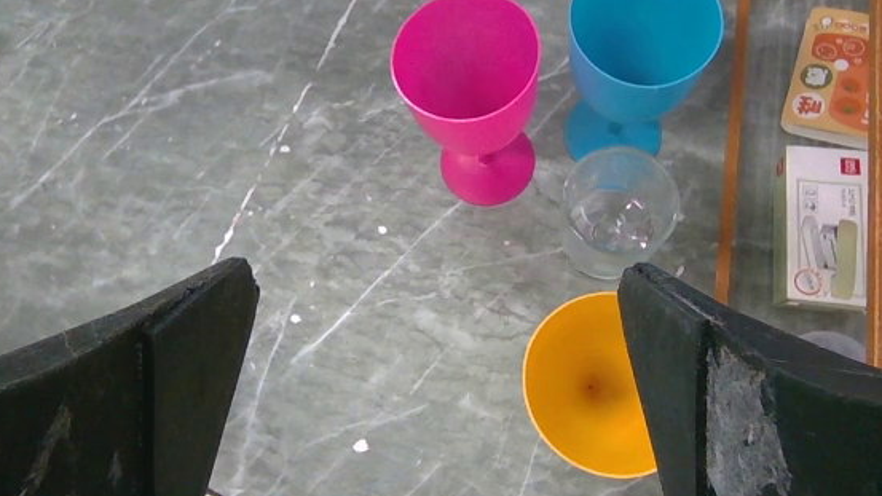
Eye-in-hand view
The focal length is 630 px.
To head to the orange plastic goblet at (589, 405), should the magenta plastic goblet at (466, 74) move down or up in the image?

Down

In the camera view, which way is the blue plastic goblet at (645, 26) from the magenta plastic goblet at (466, 74): left or right?

Right

Looking at this wrist camera image, in which direction, left or right, would the orange plastic goblet at (589, 405) have to be shifted to sit in line with the gripper?

Left

From the blue plastic goblet at (645, 26), which vertical direction in the image leads to the orange plastic goblet at (589, 405)? Say up or down.

Down

